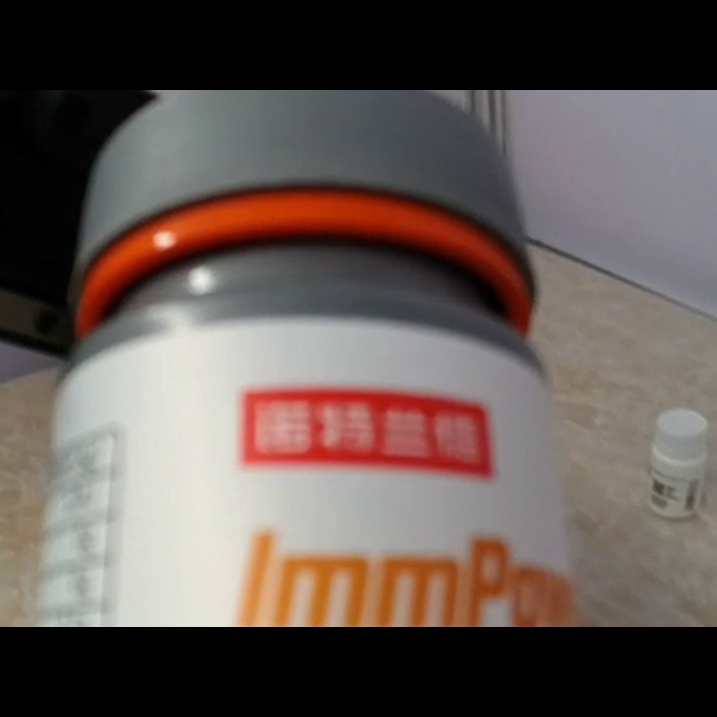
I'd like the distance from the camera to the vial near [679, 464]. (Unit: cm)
46.7 centimetres.
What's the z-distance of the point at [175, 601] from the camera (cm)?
5.6 centimetres.
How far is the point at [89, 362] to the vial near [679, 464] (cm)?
45.0 centimetres.
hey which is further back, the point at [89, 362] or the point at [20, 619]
The point at [20, 619].
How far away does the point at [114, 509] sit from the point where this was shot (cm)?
6.1 centimetres.
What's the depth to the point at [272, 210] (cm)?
7.0 centimetres.
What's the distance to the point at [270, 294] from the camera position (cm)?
6.5 centimetres.
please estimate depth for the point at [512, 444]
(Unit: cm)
6.8 centimetres.
